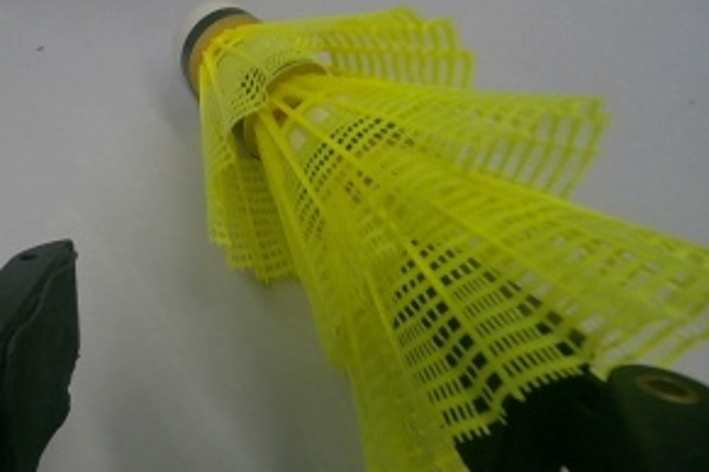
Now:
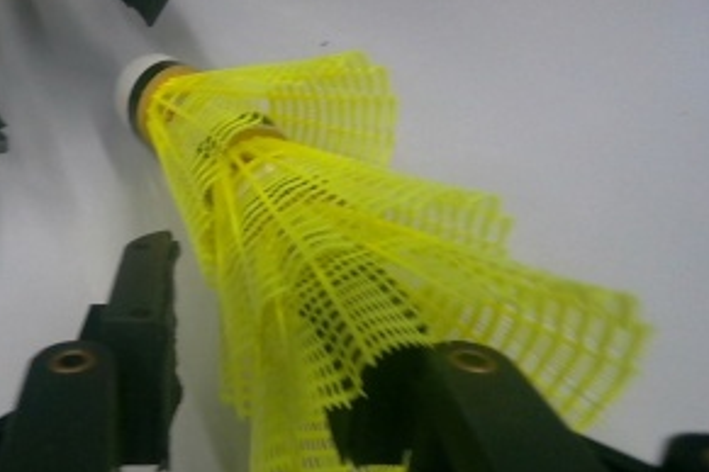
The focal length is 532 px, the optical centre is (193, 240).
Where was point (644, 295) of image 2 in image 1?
hidden
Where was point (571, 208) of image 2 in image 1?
hidden
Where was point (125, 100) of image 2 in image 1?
moved
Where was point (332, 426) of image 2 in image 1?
on the gripper
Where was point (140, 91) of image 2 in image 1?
moved
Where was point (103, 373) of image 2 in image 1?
on the gripper
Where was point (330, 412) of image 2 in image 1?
on the gripper
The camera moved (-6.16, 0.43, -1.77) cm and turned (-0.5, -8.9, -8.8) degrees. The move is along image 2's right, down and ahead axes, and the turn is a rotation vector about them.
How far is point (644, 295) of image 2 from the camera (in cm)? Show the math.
Match in image 1: hidden, so can't triangulate
Depth by eye ~ 14.0 cm
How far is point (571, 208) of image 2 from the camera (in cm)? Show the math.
Match in image 1: hidden, so can't triangulate
Depth by eye ~ 15.5 cm
